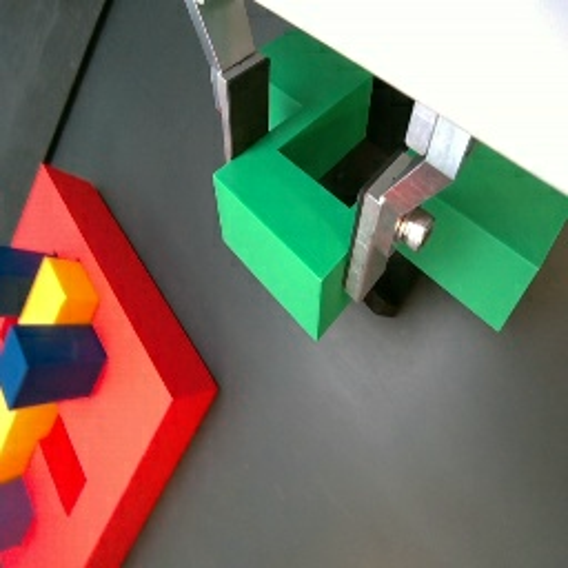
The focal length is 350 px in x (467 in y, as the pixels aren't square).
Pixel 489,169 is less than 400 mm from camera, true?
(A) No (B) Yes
B

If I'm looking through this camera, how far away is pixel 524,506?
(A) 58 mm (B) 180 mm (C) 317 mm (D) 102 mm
B

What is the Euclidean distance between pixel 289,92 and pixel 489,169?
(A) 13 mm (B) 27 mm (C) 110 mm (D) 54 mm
C

